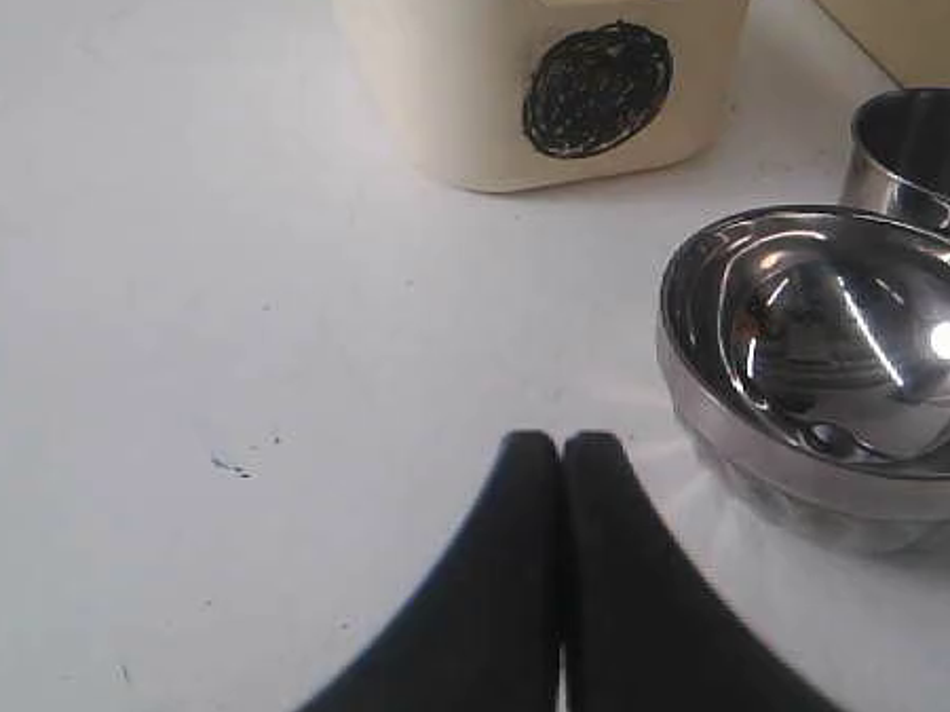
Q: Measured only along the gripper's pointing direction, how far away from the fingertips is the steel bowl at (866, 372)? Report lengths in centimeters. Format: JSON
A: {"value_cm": 17.6}
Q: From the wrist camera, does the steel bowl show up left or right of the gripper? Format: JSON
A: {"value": "right"}
